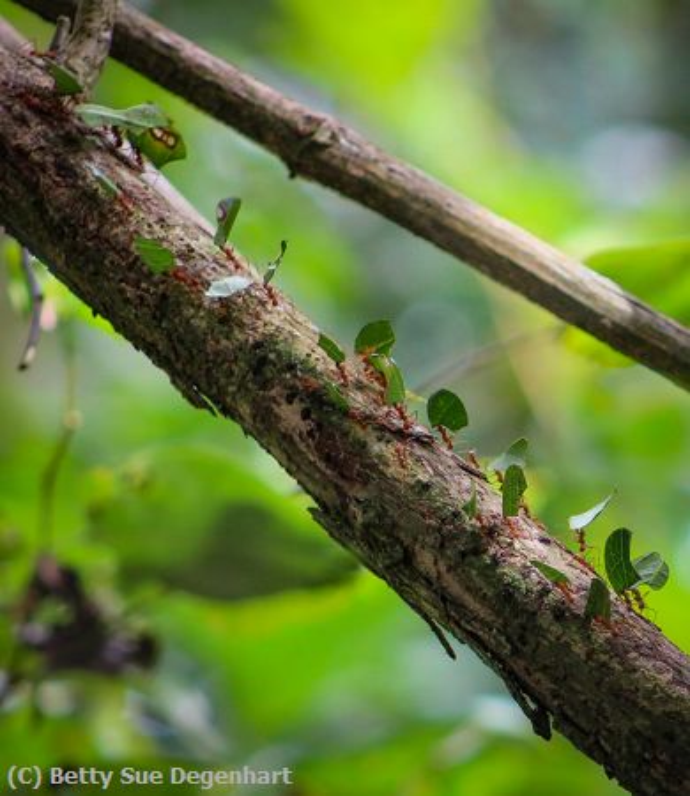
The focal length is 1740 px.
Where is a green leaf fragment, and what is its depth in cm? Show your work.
Position in the image: (122, 117)
Endpoints: (75, 112), (168, 119)
Apparent size = sqrt((168 - 75)^2 + (119 - 112)^2) = 93 px
True size: about 2.5 cm
Distance = focal length * true size / apparent size = 1740 * 2.5 / 93 = 46.8 cm
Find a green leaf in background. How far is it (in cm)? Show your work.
Position in the image: (211, 528)
Endpoints: (94, 496), (356, 566)
Apparent size = sqrt((356 - 94)^2 + (566 - 496)^2) = 271 px
True size: about 9.8 cm
Distance = focal length * true size / apparent size = 1740 * 9.8 / 271 = 62.9 cm
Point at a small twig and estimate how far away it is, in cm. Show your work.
Position in the image: (57, 455)
Endpoints: (41, 551), (71, 342)
Apparent size = sqrt((71 - 41)^2 + (551 - 342)^2) = 211 px
True size: about 7.7 cm
Distance = focal length * true size / apparent size = 1740 * 7.7 / 211 = 63.5 cm
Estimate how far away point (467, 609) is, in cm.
41.6
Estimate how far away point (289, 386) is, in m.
0.434
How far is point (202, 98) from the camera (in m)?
0.532
